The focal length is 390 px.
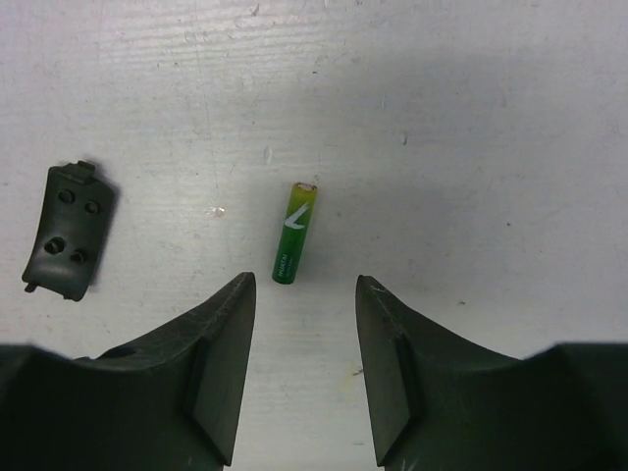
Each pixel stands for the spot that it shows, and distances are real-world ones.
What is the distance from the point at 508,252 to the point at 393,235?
0.168ft

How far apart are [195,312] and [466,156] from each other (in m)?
0.117

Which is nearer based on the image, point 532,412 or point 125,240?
point 532,412

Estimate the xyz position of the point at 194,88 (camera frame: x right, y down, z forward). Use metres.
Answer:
(-0.044, -0.055, 0.146)

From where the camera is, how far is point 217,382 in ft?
0.297

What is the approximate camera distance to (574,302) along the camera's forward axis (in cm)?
17.6

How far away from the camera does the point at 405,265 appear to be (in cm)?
17.1

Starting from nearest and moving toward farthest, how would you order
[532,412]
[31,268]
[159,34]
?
[532,412] → [159,34] → [31,268]

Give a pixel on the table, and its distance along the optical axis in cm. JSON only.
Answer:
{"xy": [491, 147], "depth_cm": 15.1}

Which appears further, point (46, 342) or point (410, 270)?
point (46, 342)

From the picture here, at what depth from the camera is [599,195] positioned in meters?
0.157

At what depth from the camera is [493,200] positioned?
0.159m

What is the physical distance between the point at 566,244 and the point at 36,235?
9.04 inches

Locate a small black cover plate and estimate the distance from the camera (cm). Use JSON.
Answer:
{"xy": [67, 230], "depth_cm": 16.5}

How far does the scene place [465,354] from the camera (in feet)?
0.235

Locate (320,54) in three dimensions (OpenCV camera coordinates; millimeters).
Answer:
(3, -66, 140)

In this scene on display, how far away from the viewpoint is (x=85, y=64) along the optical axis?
0.143 metres

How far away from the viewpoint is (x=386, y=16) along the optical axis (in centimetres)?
13.5

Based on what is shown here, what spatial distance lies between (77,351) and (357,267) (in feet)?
0.485
